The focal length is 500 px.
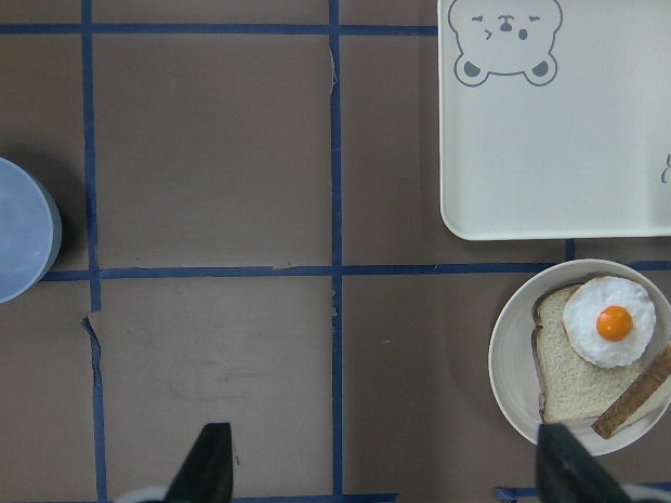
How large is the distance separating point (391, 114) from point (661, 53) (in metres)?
0.28

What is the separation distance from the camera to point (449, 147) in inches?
19.74

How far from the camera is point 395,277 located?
1.663 feet

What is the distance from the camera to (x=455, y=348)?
0.51m

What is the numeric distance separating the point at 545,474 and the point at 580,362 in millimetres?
407

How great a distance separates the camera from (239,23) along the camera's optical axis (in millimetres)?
492

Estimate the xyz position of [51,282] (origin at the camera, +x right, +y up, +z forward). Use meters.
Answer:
(-0.279, -0.031, 0.495)

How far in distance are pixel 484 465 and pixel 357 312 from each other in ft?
0.69

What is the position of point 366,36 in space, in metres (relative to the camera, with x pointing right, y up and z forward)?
(0.030, 0.212, 0.496)

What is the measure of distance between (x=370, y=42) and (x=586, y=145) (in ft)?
0.79

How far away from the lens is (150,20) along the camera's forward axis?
0.49 m

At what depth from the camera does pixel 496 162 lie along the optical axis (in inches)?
19.82

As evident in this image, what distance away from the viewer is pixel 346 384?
0.51m

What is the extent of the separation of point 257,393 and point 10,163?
308 millimetres

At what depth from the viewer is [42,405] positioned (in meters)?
0.50

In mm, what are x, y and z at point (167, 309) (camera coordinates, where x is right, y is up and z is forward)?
(-167, -58, 500)

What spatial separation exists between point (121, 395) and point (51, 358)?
0.255 feet

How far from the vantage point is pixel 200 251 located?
499 mm
